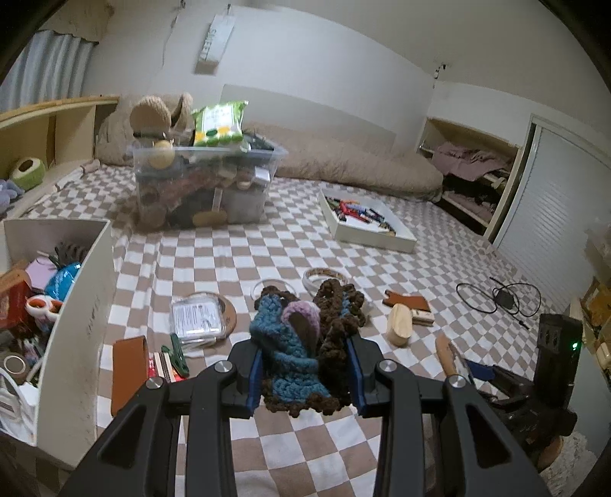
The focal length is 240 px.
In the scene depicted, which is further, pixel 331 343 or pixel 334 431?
pixel 334 431

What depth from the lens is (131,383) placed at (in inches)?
6.96

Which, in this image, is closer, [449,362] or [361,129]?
[449,362]

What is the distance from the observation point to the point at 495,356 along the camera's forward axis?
34.7 cm

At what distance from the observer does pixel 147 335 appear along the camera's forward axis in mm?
247

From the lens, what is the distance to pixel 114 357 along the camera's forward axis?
19.0cm

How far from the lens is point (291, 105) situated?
1109 millimetres

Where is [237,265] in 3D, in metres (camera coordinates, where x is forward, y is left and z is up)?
(0.436, 0.125, -0.006)

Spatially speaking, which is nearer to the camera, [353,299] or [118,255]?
[353,299]

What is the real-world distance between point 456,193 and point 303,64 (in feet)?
4.153

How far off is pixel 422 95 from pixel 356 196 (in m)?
1.226

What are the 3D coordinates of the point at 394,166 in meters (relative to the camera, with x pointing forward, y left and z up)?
(1.164, -0.510, 0.536)

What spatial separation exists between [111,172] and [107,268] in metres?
0.678

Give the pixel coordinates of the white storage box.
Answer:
[82,306]

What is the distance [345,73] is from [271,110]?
51.8 cm

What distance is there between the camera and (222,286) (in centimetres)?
38.1

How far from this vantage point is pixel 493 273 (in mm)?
731

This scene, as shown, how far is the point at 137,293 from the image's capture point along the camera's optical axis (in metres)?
0.305
